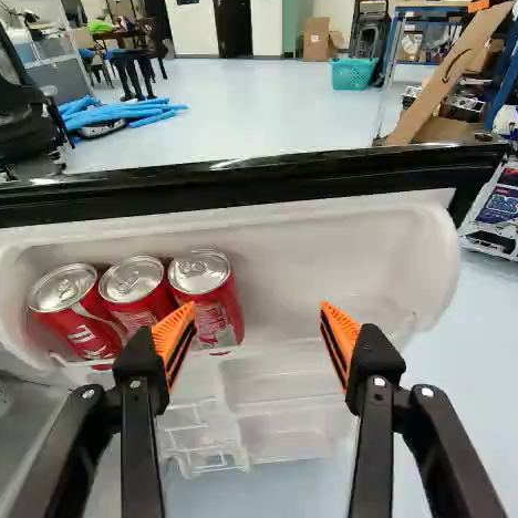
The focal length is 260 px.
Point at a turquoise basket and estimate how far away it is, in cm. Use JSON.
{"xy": [352, 72], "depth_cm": 333.1}
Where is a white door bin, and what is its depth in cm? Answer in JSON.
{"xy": [356, 254], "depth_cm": 26.3}
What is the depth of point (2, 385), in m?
0.444
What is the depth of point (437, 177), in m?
0.211
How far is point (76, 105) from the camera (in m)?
2.683
